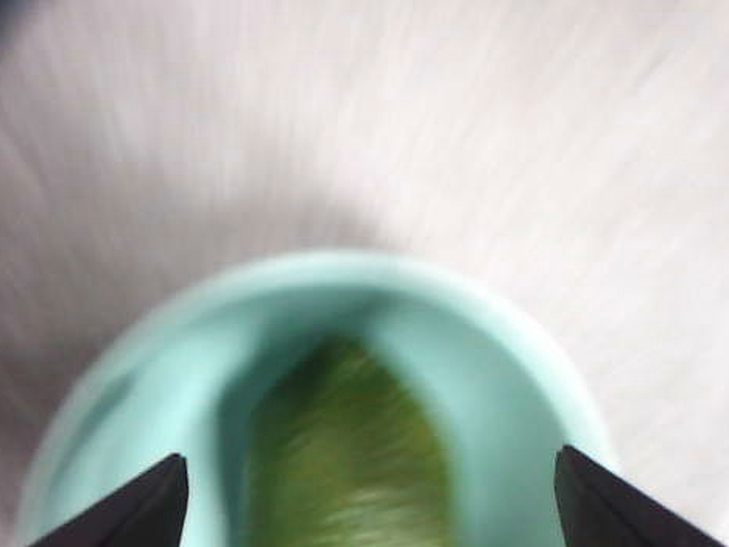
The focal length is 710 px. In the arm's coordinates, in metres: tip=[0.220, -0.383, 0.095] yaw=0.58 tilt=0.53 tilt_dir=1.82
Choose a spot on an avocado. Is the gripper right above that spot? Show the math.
Avocado: pixel (351, 532)
Spot straight below the gripper: (354, 457)
Offset right in the picture ≈ -0.001 m
Offset up in the picture ≈ -0.015 m
Picture right, in the arm's axes = (cos(yaw), sin(yaw)) = (cos(0.58), sin(0.58)) = (0.836, 0.548)
Picture up, in the arm's axes = (-sin(yaw), cos(yaw)) = (-0.548, 0.836)
Move = offset right × picture right + offset up × picture up = -0.001 × (0.836, 0.548) + (-0.015) × (-0.548, 0.836) = (0.007, -0.013) m
New position = tip + move = (0.220, -0.383) + (0.007, -0.013) = (0.227, -0.396) m
Distance to move = √(0.007² + (-0.013)²) = 0.015 m
Lined up (within 0.02 m)? 0.015 < 0.02, so yes
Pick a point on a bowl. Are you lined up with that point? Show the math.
Bowl: pixel (332, 267)
Spot straight below the gripper: (354, 457)
Offset right in the picture ≈ -0.006 m
Offset up in the picture ≈ 0.040 m
Picture right, in the arm's axes = (cos(yaw), sin(yaw)) = (cos(0.58), sin(0.58)) = (0.836, 0.548)
Picture up, in the arm's axes = (-sin(yaw), cos(yaw)) = (-0.548, 0.836)
Move = offset right × picture right + offset up × picture up = -0.006 × (0.836, 0.548) + 0.040 × (-0.548, 0.836) = (-0.027, 0.030) m
New position = tip + move = (0.220, -0.383) + (-0.027, 0.030) = (0.193, -0.353) m
Distance to move = √((-0.027)² + 0.030²) = 0.040 m
Lined up (within 0.02 m)? 0.040 ≥ 0.02, so no
